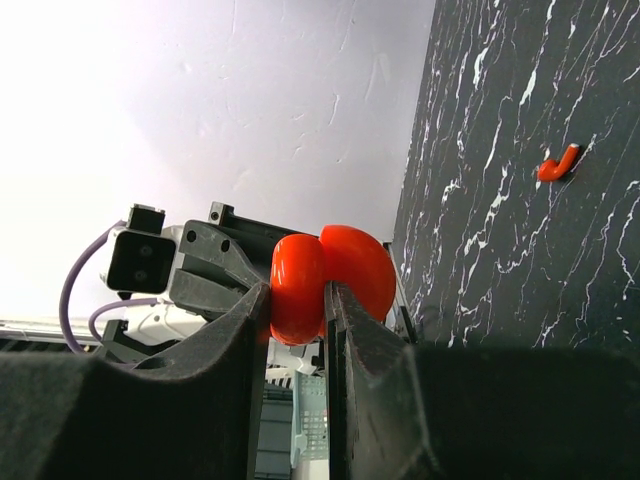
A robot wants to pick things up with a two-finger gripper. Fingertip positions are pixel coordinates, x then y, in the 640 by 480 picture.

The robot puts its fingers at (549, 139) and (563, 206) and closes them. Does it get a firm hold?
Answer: Yes

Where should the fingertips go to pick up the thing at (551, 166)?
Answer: [[553, 142], [565, 195]]

